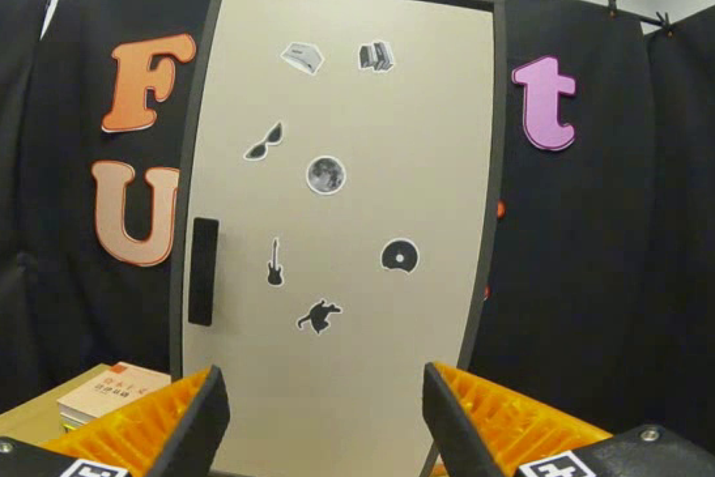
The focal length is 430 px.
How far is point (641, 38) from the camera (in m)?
0.893
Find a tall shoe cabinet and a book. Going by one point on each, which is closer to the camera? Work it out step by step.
Tall shoe cabinet: at (343, 231), depth ≈ 38.7 cm
Book: at (110, 394), depth ≈ 66.3 cm
Comparison: 38.7 < 66.3
Answer: tall shoe cabinet
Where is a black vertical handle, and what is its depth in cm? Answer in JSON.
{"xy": [201, 269], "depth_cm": 39.2}
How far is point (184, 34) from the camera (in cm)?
100.5
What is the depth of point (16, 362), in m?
0.899
